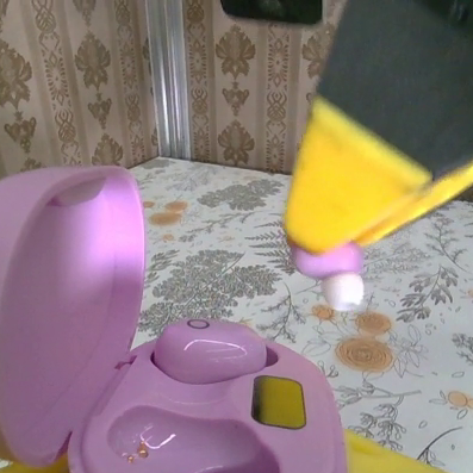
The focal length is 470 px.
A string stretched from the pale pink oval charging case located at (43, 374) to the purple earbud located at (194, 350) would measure 2.5cm.
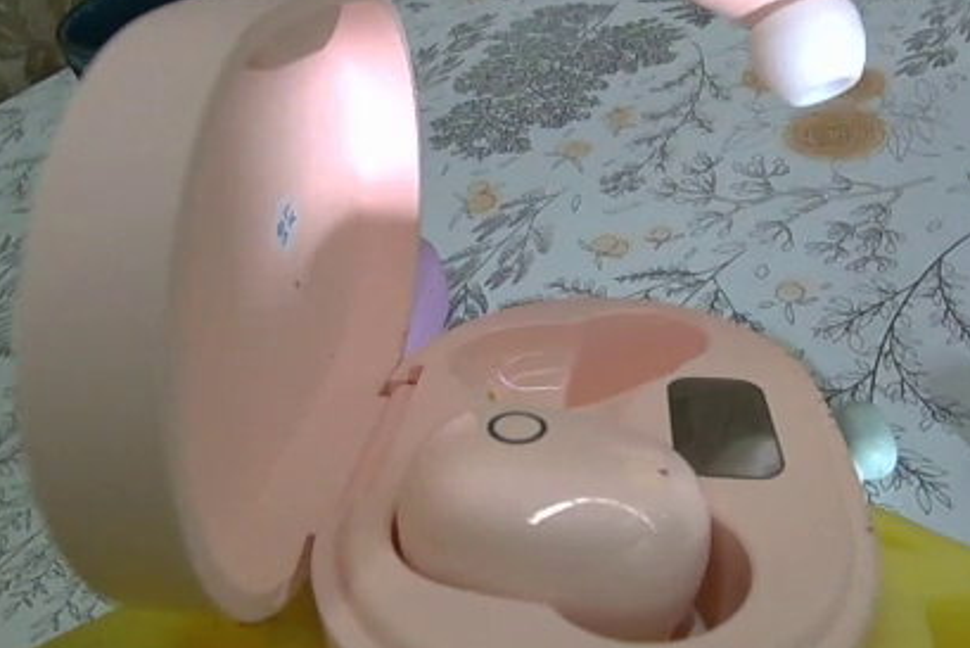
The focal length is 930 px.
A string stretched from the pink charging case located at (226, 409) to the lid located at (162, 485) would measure 1.8cm.
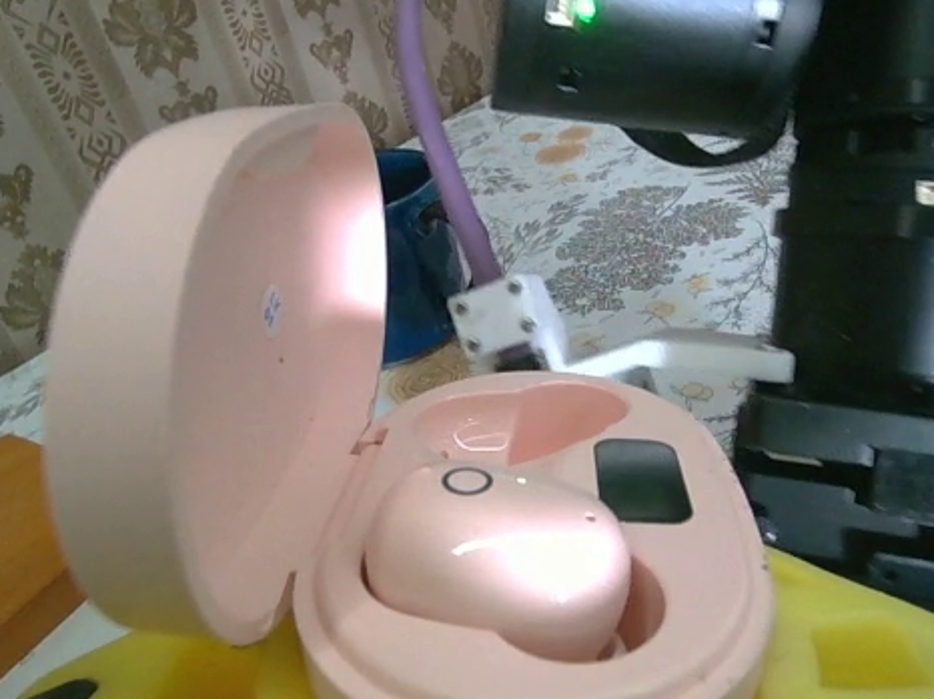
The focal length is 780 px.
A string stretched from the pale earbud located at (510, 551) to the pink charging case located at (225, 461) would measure 2.5cm.
